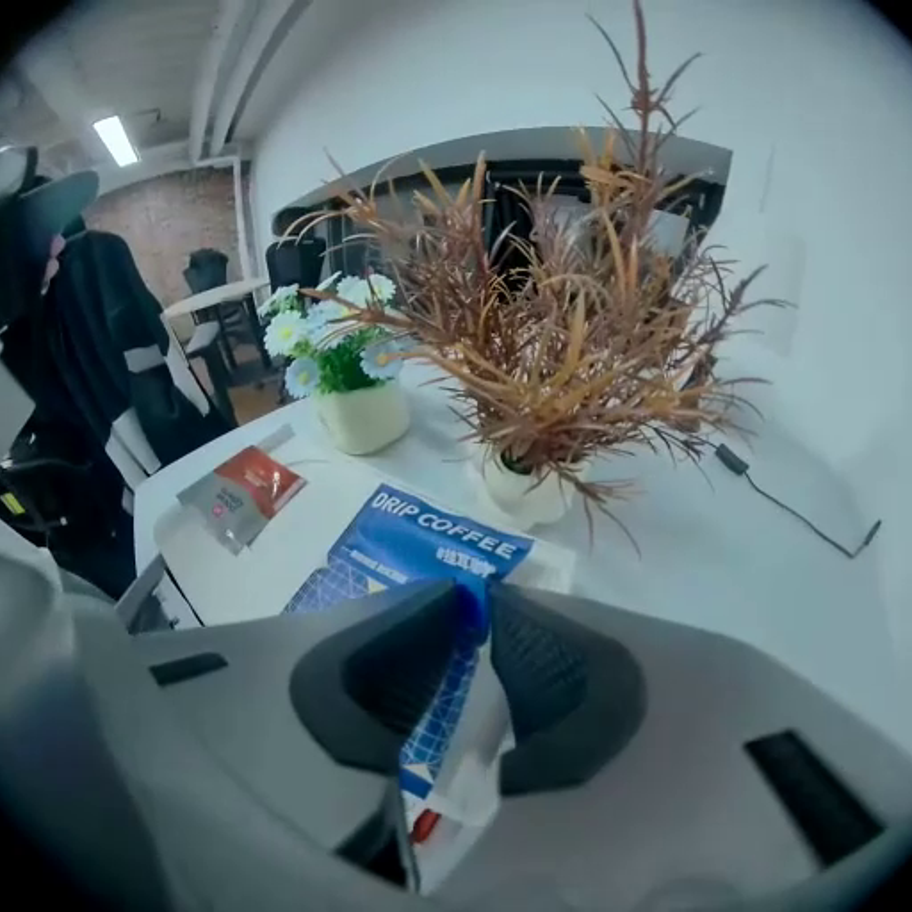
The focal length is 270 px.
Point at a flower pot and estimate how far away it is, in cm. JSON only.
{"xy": [369, 419], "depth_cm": 27.4}
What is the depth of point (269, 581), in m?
0.116
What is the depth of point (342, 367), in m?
0.233
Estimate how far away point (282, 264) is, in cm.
113.9
